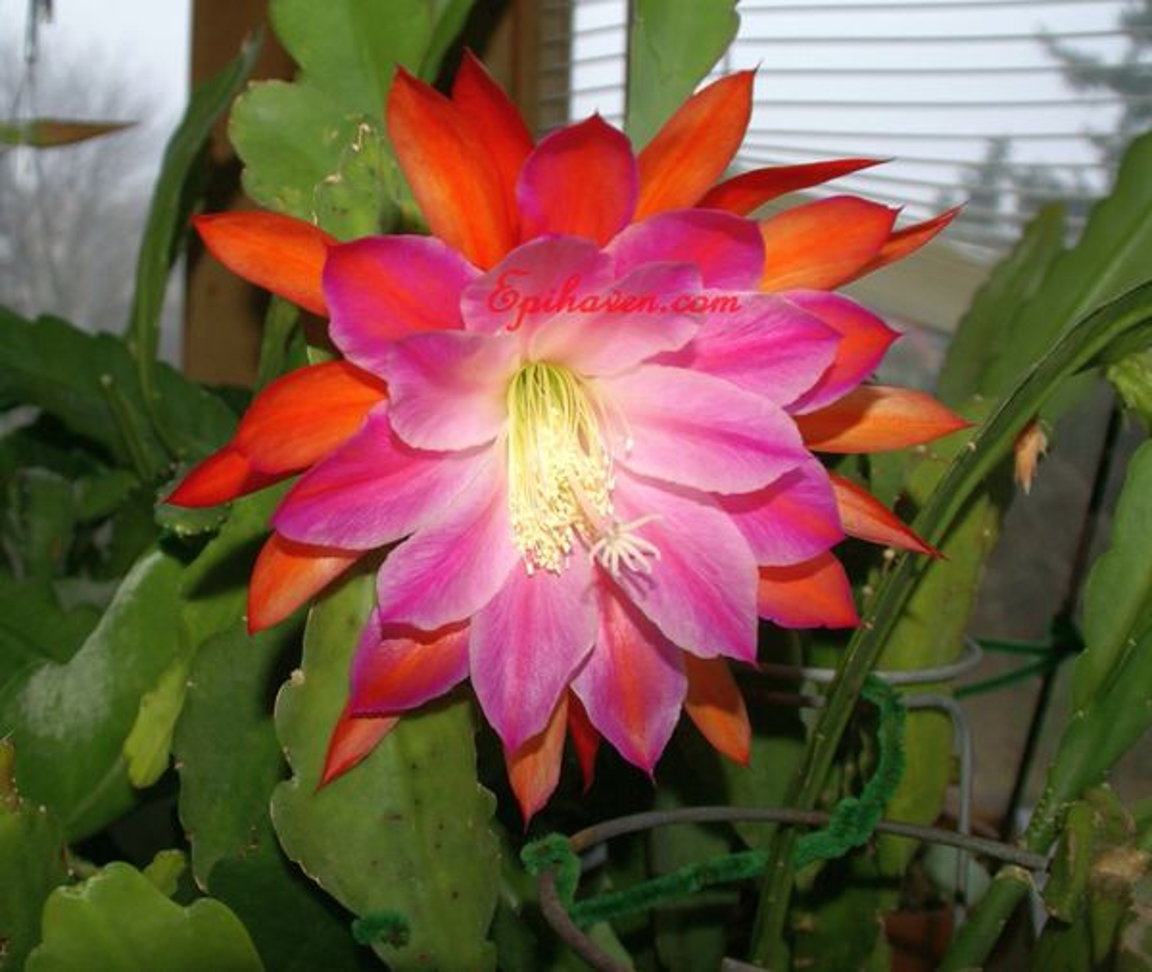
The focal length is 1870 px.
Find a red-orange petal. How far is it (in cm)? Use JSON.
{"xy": [450, 171], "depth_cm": 39.0}
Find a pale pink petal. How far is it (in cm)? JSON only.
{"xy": [373, 490], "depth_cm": 39.0}
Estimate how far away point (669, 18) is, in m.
0.486
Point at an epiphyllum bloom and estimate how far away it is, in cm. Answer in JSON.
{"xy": [575, 423], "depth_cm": 41.5}
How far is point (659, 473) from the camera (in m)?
0.416
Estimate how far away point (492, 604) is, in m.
0.410
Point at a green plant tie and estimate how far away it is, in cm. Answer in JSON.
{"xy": [747, 861], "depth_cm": 47.0}
